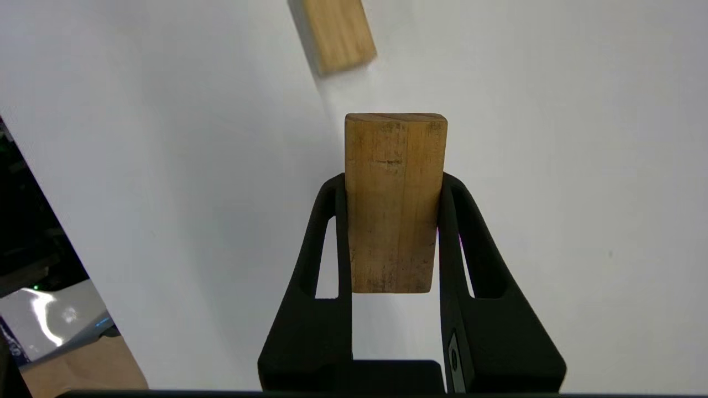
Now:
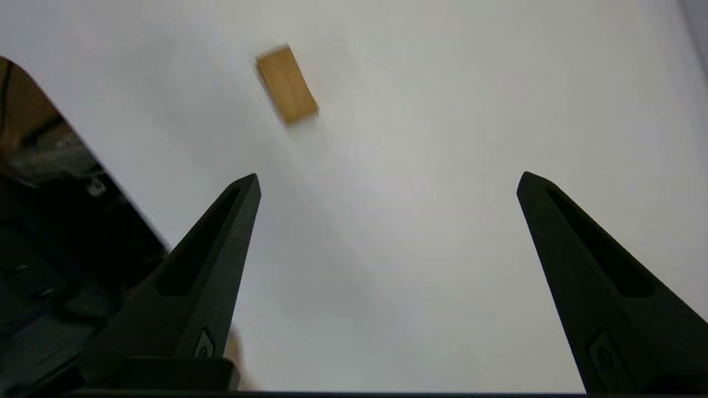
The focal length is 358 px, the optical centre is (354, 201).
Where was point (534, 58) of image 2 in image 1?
[666, 58]
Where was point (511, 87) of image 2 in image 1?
[626, 92]
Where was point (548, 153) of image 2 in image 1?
[651, 195]
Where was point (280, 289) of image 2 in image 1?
[235, 313]
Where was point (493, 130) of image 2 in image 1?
[589, 146]
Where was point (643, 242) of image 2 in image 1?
out of view
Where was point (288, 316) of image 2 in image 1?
[238, 355]
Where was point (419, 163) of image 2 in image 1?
[481, 168]
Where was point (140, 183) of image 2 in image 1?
[40, 95]
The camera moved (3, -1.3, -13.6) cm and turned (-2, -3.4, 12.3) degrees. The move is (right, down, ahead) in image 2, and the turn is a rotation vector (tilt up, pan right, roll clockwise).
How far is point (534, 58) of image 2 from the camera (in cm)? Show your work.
In image 1: (666, 58)
Lens distortion: small
Corrected for the turn = (666, 58) rotated by (2, 3.4, -12.3) degrees = (669, -36)
Disparity in x = 669 - 534 = 135 px
Pixels from centre = 669 - 354 = 315 px
Depth = (focal length * move right - pixels from centre * move ahead) / disparity = (358 * 3 - 315 * (-13.6)) / 135 = (1074 - (-4284)) / 135 = 5358 / 135 = 39.7 cm
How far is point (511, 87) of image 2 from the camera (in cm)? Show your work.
In image 1: (626, 92)
Lens distortion: small
Corrected for the turn = (626, 92) rotated by (2, 3.4, -12.3) degrees = (632, 11)
Disparity in x = 632 - 511 = 121 px
Pixels from centre = 632 - 354 = 278 px
Depth = (focal length * move right - pixels from centre * move ahead) / disparity = (358 * 3 - 278 * (-13.6)) / 121 = (1074 - (-3780.8)) / 121 = 4854.8 / 121 = 40.1 cm
